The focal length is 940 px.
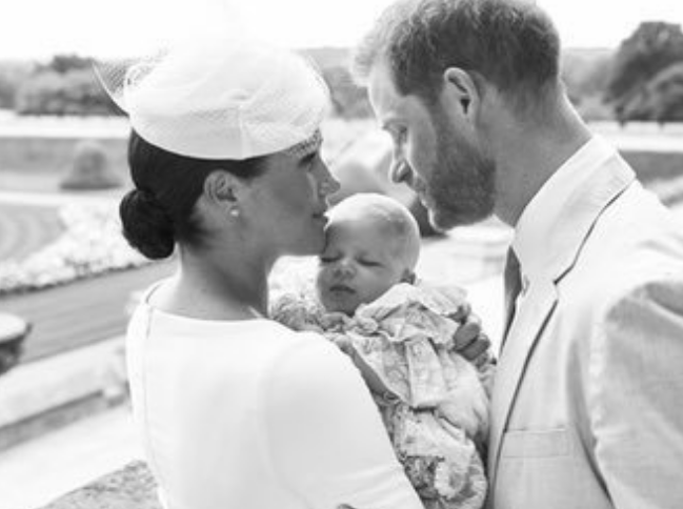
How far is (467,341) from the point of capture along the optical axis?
5.61 ft

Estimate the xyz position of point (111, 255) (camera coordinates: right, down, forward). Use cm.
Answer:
(-459, 1, 1880)

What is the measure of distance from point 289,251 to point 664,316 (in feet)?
1.86

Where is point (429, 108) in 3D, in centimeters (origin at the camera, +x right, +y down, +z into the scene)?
(15, -25, 159)

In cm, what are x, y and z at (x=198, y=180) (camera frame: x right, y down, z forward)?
(-21, -11, 137)

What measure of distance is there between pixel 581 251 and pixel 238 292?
0.53 metres

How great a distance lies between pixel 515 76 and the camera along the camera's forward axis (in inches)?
60.3

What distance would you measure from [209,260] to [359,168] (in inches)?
724

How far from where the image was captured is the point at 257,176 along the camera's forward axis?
1.38 metres

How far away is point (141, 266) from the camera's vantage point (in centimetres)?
1871

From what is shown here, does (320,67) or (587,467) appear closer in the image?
(587,467)

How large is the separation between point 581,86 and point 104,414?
3300 cm

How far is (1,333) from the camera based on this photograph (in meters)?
11.0

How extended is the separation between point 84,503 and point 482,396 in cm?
107

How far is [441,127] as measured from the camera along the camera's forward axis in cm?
159

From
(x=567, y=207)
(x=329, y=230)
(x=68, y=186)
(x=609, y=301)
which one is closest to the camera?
(x=609, y=301)

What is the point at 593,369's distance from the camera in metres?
1.25

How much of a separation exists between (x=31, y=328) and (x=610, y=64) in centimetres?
3058

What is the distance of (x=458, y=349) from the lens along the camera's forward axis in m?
1.71

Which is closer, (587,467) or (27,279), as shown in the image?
(587,467)

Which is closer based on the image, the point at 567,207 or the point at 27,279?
the point at 567,207

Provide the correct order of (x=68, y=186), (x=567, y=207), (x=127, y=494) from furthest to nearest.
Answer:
1. (x=68, y=186)
2. (x=127, y=494)
3. (x=567, y=207)

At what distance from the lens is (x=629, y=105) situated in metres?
35.9
